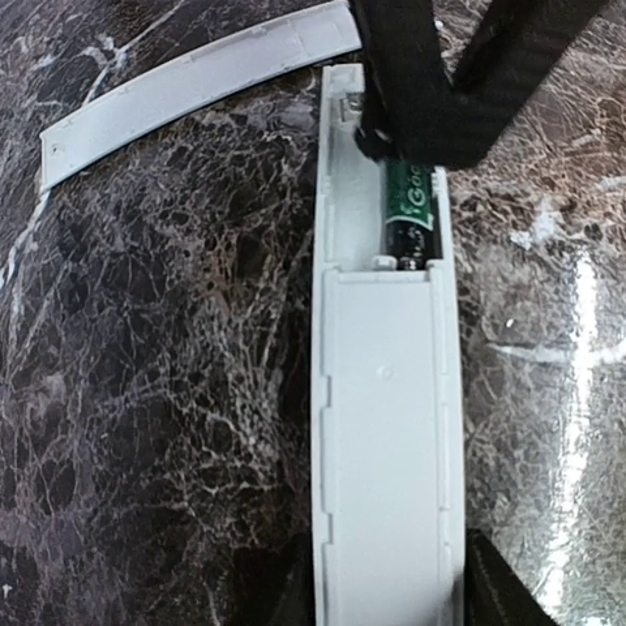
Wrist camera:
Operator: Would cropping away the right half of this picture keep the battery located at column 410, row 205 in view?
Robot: no
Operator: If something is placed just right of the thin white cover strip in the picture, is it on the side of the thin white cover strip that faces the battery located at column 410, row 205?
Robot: yes
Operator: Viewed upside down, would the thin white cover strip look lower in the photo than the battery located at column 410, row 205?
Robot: yes
